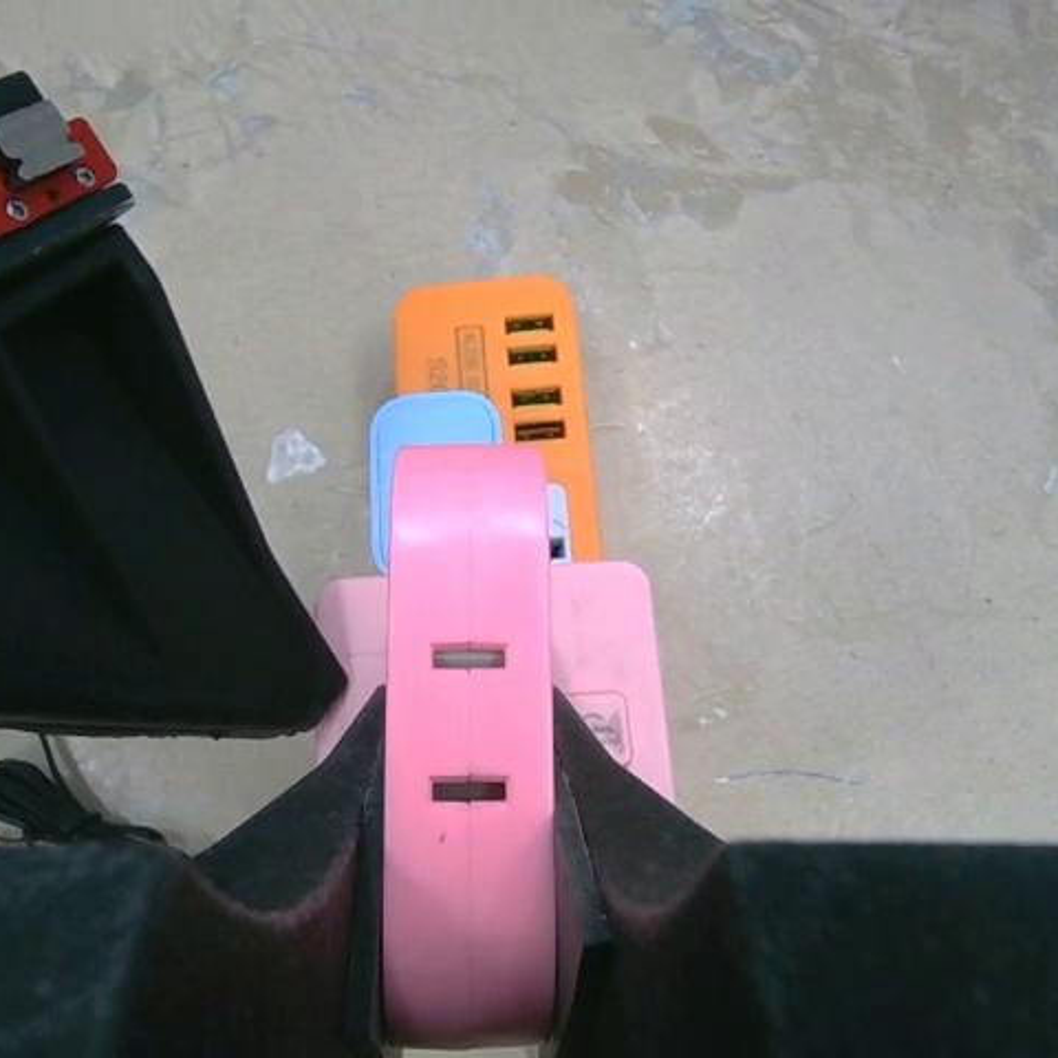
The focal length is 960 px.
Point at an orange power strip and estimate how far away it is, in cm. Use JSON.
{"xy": [488, 336], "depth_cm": 24.7}
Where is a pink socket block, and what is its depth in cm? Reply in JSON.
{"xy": [468, 814], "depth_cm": 9.0}
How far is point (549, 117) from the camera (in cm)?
31.6
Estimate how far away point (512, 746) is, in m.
0.092
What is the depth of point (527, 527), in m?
0.097
